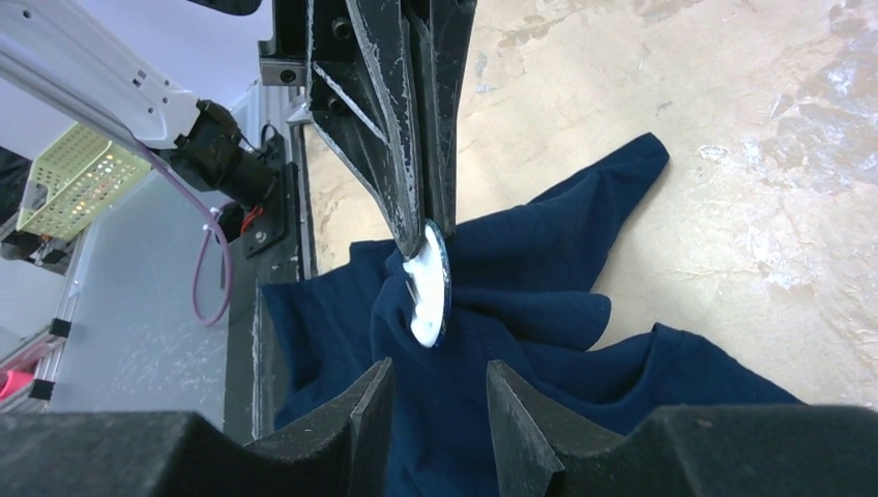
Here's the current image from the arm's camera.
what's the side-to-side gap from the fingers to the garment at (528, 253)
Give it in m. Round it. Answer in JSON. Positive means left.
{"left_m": -0.06}
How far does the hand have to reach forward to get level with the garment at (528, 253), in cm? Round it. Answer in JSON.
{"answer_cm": 15}
